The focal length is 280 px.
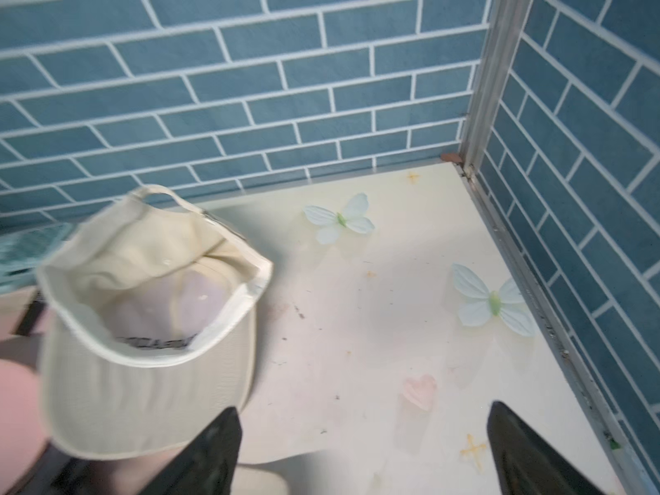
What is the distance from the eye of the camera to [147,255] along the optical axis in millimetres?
388

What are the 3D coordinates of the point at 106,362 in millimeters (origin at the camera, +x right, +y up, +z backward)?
(-218, -106, -294)

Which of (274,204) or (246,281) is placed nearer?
(246,281)

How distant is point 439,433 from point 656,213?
0.915 feet

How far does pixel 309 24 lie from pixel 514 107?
31.4cm

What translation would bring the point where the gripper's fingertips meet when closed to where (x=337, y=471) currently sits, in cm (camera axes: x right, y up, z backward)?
(-0.2, -14.7, -16.8)

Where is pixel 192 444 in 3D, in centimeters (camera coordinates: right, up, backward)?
(-3.6, -4.9, -7.7)

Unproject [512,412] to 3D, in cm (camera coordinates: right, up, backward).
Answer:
(5.8, -4.9, -8.1)

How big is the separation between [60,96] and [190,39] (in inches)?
7.75

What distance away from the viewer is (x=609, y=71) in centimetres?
25.6

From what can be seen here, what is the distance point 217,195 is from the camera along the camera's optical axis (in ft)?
1.687

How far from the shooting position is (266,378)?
1.051 ft

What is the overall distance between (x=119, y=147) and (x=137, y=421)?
1.260 ft

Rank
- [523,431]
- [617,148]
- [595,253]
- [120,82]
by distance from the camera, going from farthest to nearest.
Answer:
[120,82] > [595,253] > [617,148] > [523,431]

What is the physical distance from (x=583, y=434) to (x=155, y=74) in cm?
63.7

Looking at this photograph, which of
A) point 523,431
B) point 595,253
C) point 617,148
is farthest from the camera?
point 595,253

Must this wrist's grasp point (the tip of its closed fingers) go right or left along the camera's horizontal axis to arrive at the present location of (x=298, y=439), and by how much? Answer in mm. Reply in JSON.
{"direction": "left", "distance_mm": 42}

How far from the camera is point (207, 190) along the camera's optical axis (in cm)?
55.1

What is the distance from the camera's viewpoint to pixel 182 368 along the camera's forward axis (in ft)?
1.025

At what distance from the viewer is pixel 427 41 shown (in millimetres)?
376

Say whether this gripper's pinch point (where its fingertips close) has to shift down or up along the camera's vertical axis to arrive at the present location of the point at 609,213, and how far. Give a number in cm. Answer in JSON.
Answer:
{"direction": "up", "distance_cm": 8.7}

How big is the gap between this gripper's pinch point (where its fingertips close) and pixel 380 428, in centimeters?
22.3

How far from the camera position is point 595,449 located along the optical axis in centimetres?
23.7

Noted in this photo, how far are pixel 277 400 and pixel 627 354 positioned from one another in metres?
0.379

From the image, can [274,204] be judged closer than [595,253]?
No

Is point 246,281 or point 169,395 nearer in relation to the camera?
point 169,395

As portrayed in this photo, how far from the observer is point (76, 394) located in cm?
27.7
